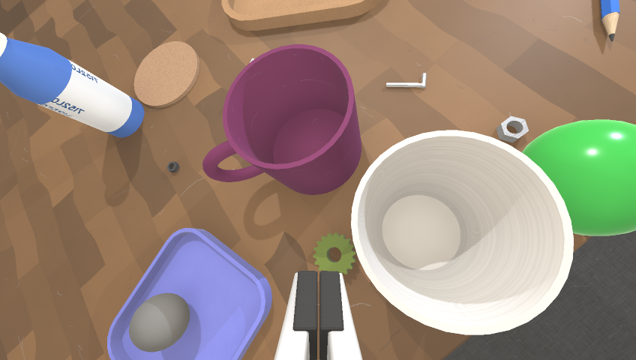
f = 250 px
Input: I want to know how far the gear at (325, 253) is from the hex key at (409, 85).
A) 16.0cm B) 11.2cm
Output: A)
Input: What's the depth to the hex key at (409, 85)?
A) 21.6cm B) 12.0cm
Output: A)
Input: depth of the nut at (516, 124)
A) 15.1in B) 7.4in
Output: B)
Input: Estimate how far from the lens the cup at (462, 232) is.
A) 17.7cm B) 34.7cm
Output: A)
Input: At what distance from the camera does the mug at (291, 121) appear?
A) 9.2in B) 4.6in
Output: A)
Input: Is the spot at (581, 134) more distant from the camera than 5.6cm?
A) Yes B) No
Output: A)
